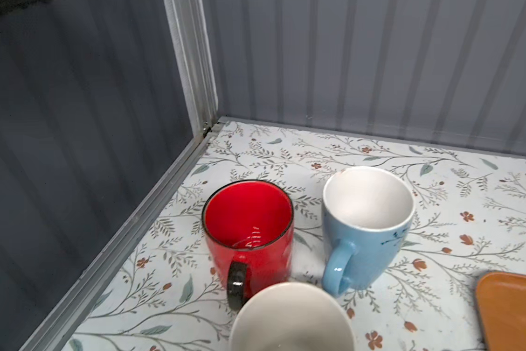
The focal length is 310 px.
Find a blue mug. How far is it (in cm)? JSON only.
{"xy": [369, 199], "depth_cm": 32.6}
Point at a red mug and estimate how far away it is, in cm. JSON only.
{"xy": [247, 211], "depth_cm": 34.9}
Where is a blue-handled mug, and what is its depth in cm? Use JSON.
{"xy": [291, 343], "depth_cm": 29.3}
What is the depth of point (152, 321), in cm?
31.4
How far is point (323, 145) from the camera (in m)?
0.53
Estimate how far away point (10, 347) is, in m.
0.33
